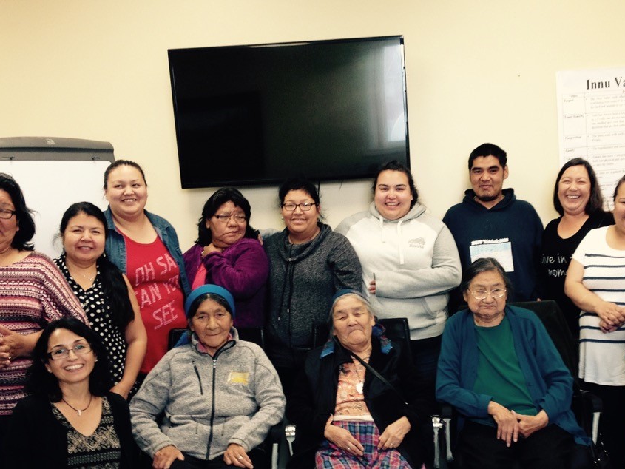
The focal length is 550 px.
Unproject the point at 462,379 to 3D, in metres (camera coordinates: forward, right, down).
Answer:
(2.31, 0.65, 0.63)

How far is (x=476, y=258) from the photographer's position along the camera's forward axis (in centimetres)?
287

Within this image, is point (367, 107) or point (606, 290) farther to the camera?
point (367, 107)

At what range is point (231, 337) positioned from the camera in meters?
2.49

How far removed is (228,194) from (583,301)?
178 centimetres

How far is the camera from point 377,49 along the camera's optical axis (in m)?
3.11

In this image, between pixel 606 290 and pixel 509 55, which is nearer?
pixel 606 290

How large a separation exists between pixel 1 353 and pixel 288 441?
111cm

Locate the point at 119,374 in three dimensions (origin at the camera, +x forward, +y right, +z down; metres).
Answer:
(2.45, -0.82, 0.60)

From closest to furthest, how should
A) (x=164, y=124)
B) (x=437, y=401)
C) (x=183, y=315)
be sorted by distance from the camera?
(x=437, y=401) → (x=183, y=315) → (x=164, y=124)

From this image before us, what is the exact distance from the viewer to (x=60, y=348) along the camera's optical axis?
6.97ft

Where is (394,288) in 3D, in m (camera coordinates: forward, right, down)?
(2.68, 0.41, 0.26)

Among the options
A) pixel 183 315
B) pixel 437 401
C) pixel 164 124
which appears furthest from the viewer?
pixel 164 124

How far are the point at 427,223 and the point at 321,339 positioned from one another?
0.82m

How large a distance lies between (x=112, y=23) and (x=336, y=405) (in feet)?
8.31

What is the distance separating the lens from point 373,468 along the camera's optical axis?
83.5 inches

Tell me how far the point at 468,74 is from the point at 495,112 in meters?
0.27

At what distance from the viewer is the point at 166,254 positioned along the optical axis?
8.93 ft

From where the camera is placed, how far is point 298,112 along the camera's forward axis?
10.5ft

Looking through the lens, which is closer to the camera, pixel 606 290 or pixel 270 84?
pixel 606 290

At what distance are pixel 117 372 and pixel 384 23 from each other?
2.33 meters

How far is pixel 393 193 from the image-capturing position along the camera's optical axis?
2.76 m

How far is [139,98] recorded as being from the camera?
3.36m
